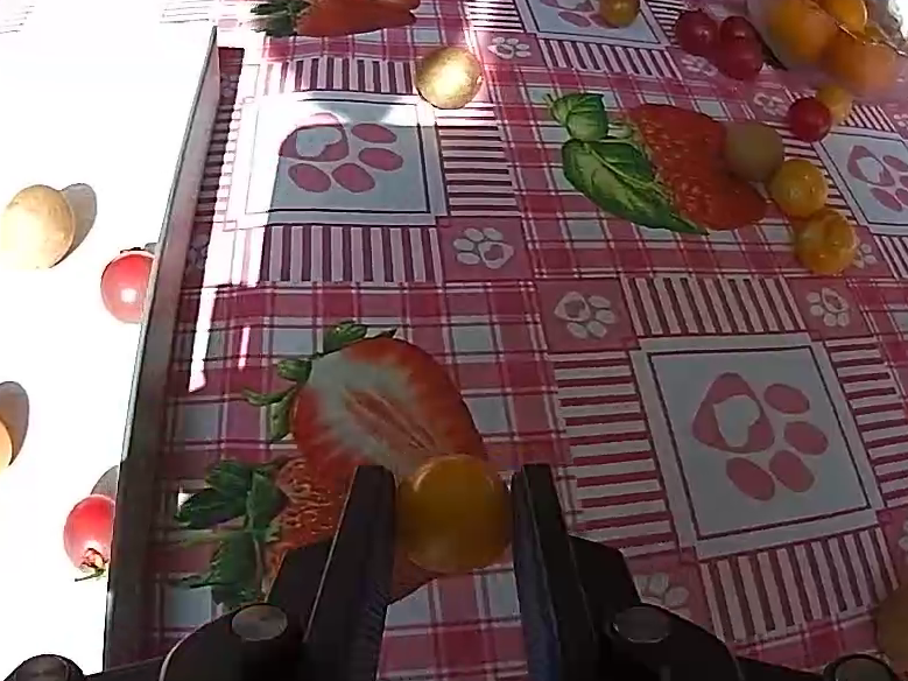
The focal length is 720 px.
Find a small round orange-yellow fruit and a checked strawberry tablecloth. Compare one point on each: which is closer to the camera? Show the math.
Small round orange-yellow fruit: pixel (454, 514), depth ≈ 11.3 cm
Checked strawberry tablecloth: pixel (739, 310), depth ≈ 23.4 cm
Depths: 11.3 < 23.4
Closer to the camera: small round orange-yellow fruit
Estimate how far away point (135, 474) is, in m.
0.15
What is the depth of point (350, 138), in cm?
26.3
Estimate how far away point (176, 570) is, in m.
0.16
